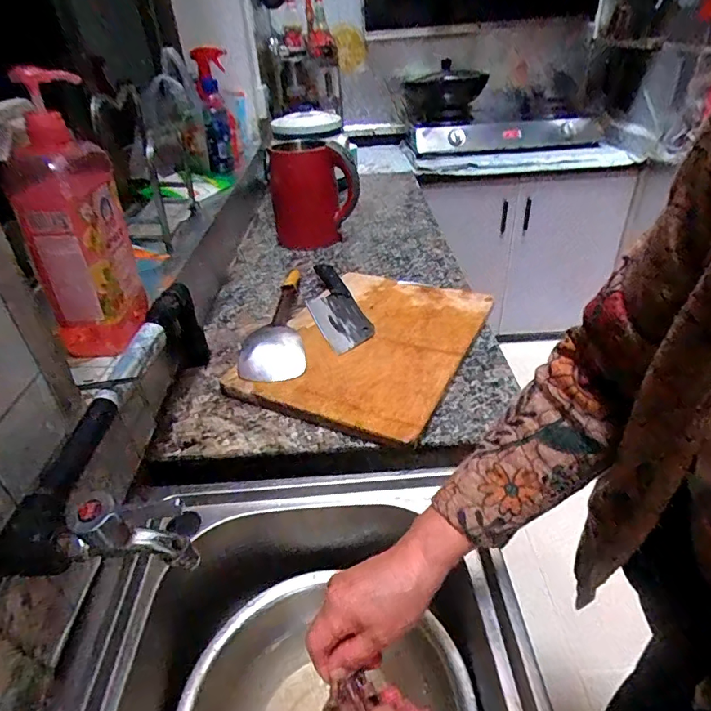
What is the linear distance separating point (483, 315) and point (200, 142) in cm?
78.0

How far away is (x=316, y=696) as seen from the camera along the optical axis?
1.690 feet

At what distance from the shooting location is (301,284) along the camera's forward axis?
0.93m

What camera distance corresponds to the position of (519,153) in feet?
5.40

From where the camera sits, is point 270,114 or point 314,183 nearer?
point 314,183

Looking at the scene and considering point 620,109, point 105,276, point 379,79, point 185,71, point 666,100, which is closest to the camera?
point 105,276

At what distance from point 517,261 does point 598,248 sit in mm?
306

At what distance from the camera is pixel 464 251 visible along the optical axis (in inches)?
65.59

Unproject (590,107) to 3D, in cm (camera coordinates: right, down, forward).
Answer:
(85.9, -90.7, 173.5)

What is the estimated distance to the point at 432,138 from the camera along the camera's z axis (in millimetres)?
1693

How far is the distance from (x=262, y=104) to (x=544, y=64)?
1136 millimetres

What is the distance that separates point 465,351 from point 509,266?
1.14m

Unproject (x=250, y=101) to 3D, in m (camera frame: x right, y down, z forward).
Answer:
(-0.309, -0.746, 1.395)

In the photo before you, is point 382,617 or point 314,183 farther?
point 314,183

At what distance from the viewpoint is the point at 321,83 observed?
1.81 metres

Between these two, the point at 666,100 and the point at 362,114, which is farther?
the point at 362,114

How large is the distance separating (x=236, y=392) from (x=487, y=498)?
1.296 ft

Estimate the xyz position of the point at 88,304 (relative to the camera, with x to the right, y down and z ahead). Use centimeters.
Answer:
(-28.3, -5.4, 50.4)

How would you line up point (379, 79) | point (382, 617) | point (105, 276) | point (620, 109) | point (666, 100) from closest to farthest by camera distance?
point (382, 617)
point (105, 276)
point (666, 100)
point (620, 109)
point (379, 79)

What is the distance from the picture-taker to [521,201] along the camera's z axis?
1648 millimetres

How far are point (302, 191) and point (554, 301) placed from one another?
1131 mm

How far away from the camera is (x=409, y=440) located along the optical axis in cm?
55.6

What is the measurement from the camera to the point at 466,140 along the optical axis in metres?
1.67
